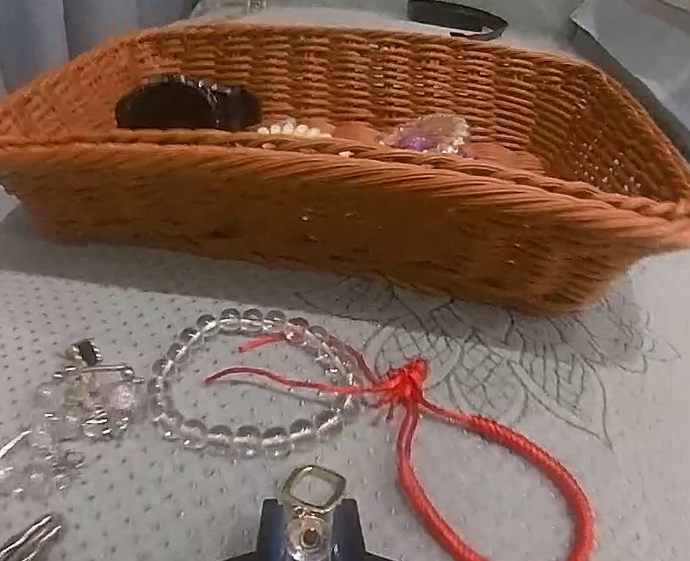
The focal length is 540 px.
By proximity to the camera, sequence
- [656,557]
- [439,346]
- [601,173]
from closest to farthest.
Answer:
[656,557] → [439,346] → [601,173]

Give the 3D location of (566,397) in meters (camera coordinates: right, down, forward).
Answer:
(0.072, 0.035, 0.162)

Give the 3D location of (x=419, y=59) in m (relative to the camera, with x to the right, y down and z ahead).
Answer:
(0.043, -0.128, 0.290)

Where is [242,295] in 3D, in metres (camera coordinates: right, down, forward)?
(-0.037, 0.005, 0.192)

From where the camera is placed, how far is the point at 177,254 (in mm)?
212

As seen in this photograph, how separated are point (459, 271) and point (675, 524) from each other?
110mm

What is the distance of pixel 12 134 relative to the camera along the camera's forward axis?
0.681 feet

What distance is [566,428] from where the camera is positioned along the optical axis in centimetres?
15.2

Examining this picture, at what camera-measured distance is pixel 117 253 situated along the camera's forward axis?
212mm

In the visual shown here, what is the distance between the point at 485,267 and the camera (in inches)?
7.07

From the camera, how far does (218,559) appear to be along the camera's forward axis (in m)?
0.11

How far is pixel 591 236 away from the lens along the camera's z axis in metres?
0.14

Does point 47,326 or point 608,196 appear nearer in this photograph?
point 608,196

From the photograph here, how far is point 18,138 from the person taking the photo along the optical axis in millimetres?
167

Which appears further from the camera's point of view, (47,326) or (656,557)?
(47,326)

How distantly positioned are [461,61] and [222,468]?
25.2 cm

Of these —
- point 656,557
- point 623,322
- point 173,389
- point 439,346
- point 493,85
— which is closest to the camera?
point 656,557

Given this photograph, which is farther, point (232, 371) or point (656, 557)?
point (232, 371)

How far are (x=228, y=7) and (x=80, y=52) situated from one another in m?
0.37

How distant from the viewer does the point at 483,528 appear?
0.404ft

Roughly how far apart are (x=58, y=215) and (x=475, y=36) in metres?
0.71

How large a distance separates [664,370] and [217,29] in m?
0.30

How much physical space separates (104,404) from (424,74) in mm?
240
